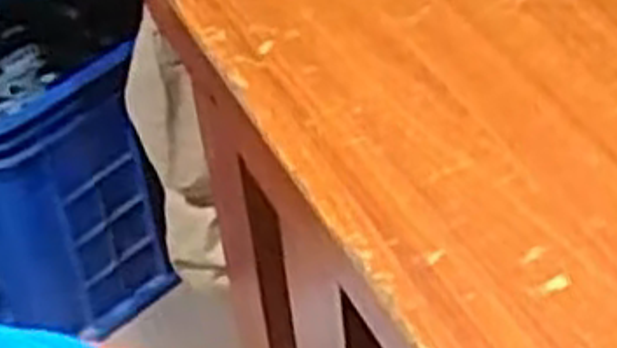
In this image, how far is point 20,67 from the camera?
1268mm

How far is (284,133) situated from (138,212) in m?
0.644

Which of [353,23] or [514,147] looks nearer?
[514,147]

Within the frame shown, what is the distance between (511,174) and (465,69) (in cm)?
7.9

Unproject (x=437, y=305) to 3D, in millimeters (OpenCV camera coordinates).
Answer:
(50, 51, 493)

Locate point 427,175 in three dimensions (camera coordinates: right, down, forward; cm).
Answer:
(5.1, 0.1, 54.3)

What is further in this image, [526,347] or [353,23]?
[353,23]

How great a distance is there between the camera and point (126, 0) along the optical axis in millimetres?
1391

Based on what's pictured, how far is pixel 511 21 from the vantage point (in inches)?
24.27

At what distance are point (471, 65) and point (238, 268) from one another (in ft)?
1.636

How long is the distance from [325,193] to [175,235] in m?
0.543

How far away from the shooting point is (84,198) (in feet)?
3.807

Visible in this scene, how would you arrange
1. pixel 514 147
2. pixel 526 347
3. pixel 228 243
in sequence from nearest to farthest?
pixel 526 347 → pixel 514 147 → pixel 228 243

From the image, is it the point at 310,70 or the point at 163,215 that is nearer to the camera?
the point at 310,70

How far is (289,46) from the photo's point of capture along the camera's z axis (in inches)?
24.04

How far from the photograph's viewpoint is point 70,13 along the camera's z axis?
1.413m

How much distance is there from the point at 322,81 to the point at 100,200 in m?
0.623

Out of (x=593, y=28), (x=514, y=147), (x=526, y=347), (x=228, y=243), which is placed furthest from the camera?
(x=228, y=243)

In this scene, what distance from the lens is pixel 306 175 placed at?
558 mm

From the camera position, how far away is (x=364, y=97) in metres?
0.577

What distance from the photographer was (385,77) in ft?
1.936

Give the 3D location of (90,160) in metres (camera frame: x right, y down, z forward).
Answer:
(-0.196, -0.013, 1.126)

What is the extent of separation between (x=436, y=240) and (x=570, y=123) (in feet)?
0.303
